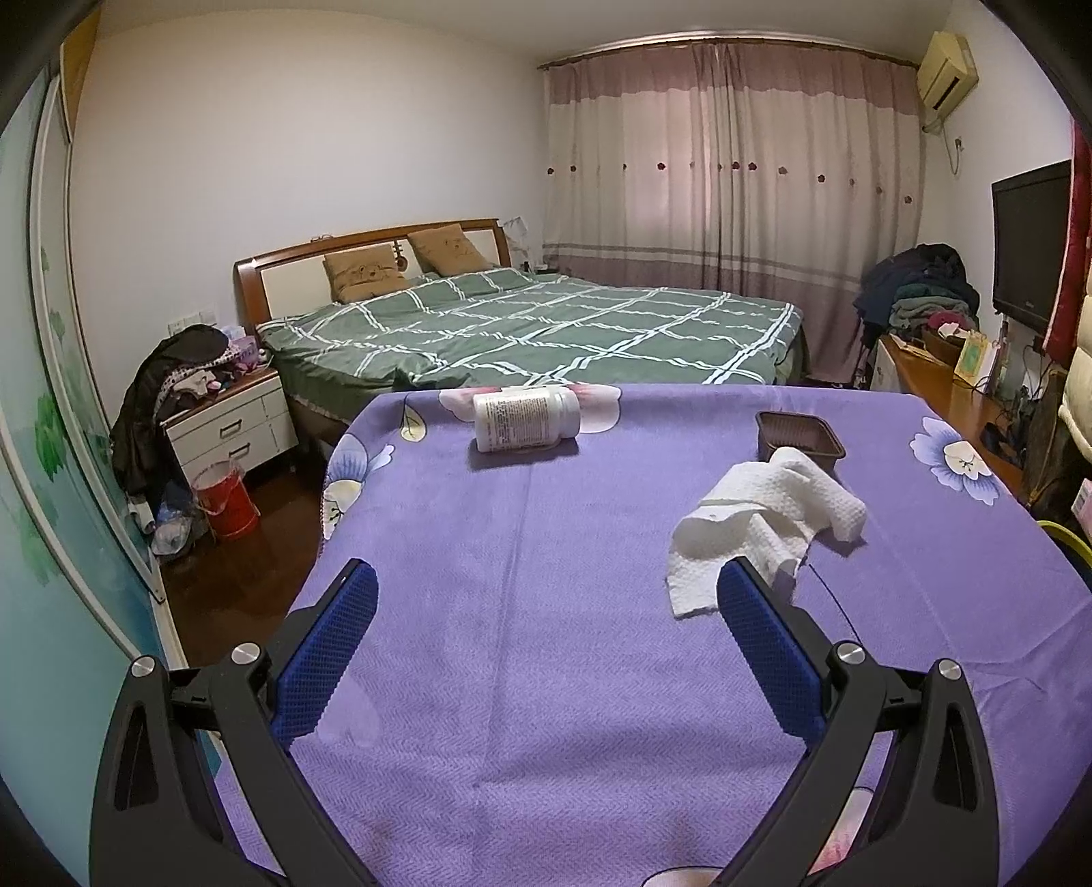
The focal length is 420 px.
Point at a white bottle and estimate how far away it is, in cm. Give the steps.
Pixel: (521, 417)
Edge pixels: (474, 422), (579, 413)
Apparent size = √((579 - 474)² + (422 - 413)²) = 105 px
Real size ≈ 8.5 cm
Distance = focal length · real size / apparent size = 420 · 8.5 / 105 = 34.0 cm
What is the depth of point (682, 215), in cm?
261.0
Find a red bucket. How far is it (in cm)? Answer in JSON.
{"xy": [222, 494], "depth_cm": 124.8}
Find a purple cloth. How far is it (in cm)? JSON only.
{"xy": [525, 718], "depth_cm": 14.9}
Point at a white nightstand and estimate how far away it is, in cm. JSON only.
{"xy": [244, 423], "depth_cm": 147.3}
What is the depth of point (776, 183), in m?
2.09
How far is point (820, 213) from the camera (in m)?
2.00
